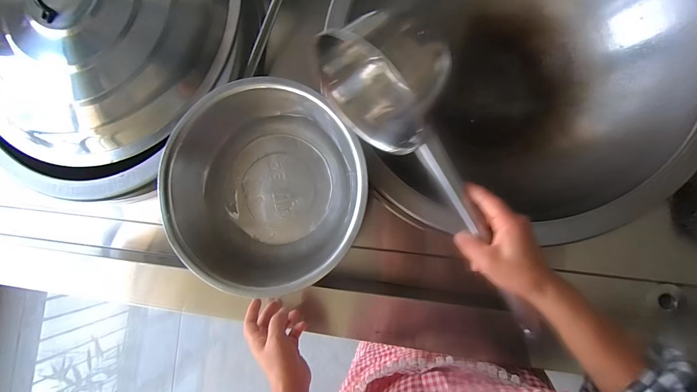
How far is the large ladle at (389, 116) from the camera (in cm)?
37.7
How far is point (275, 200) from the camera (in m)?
0.467
